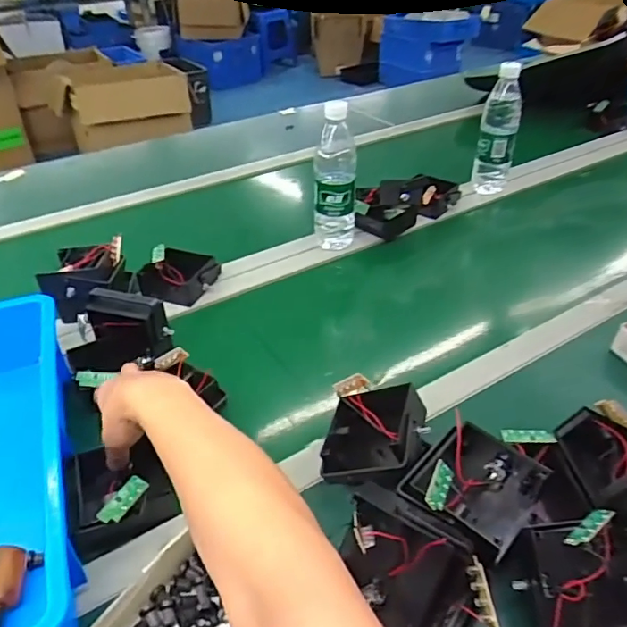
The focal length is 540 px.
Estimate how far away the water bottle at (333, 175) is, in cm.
83.1
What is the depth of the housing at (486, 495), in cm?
45.4
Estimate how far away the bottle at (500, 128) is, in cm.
98.3
